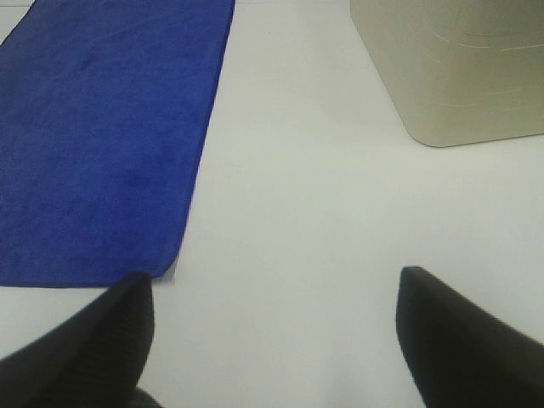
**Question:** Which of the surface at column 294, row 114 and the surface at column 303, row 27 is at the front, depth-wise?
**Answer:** The surface at column 294, row 114, by the look of it.

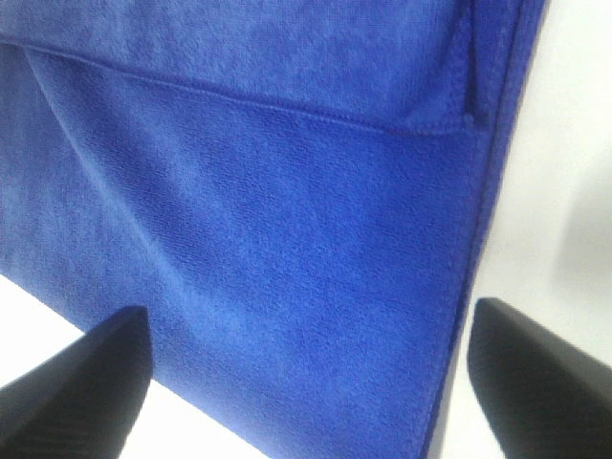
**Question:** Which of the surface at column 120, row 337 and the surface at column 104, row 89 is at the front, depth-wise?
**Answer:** The surface at column 120, row 337, by the look of it.

